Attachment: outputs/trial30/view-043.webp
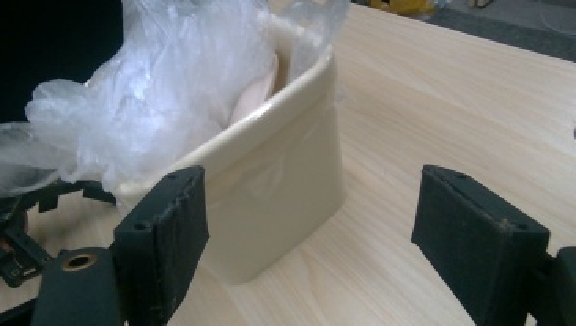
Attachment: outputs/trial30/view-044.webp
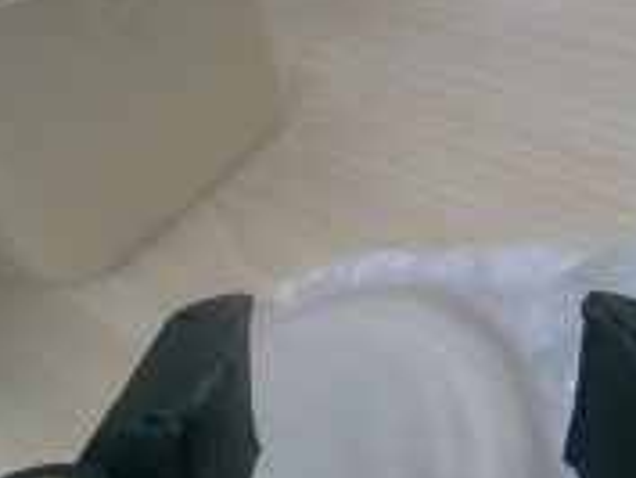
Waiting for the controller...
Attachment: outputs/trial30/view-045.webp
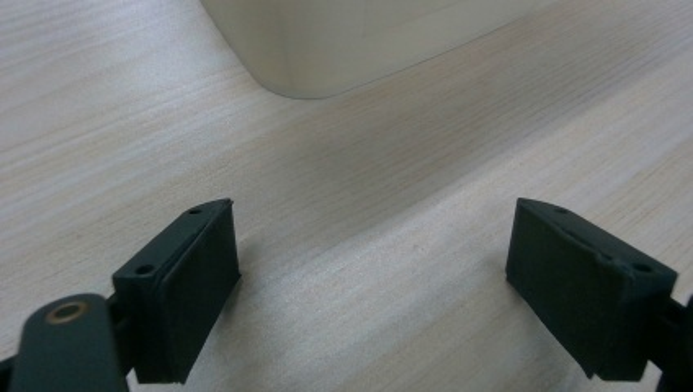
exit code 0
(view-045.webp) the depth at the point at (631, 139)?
13.3cm
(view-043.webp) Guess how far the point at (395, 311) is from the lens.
24.6cm
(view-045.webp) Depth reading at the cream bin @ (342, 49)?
11.8cm
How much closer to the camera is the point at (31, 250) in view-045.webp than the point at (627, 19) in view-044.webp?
25.1cm
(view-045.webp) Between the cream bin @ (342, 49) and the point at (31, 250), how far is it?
11.6cm
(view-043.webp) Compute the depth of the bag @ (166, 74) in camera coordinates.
22.7cm
